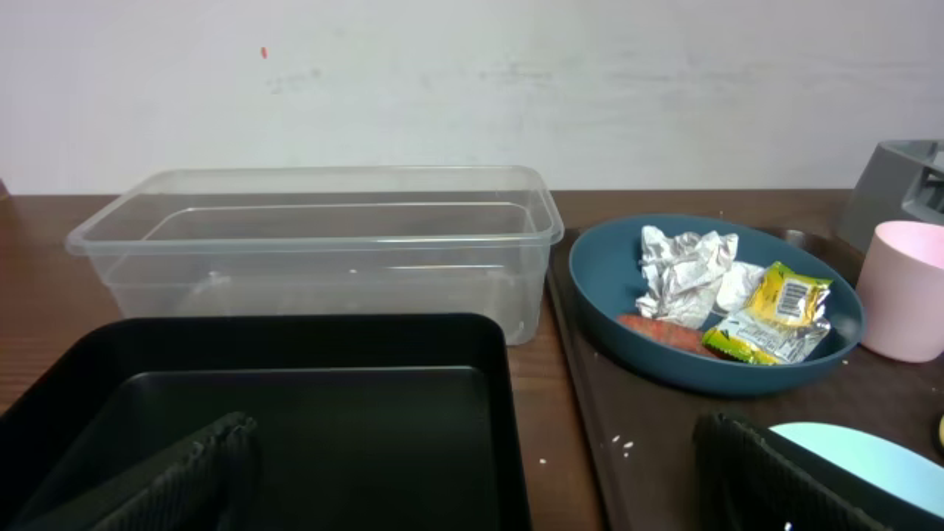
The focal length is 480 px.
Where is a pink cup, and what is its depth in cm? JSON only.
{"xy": [900, 288], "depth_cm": 31.8}
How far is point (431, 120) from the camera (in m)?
0.569
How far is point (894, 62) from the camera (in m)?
0.554
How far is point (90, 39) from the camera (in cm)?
50.6
